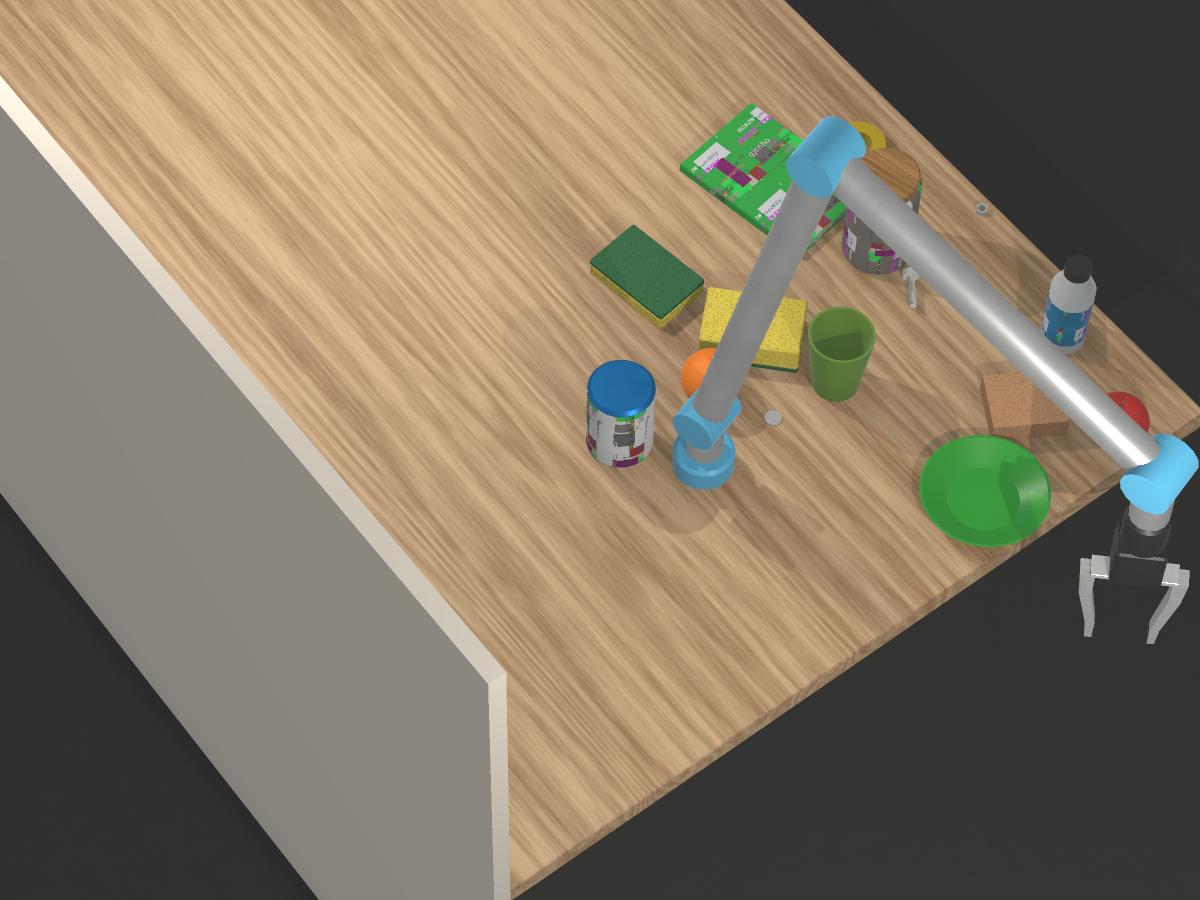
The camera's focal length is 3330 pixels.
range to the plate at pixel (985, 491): 12 feet
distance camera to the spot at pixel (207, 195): 13 feet
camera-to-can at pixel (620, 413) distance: 12 feet
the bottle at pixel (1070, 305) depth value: 12 feet
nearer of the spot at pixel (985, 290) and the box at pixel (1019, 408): The spot at pixel (985, 290)
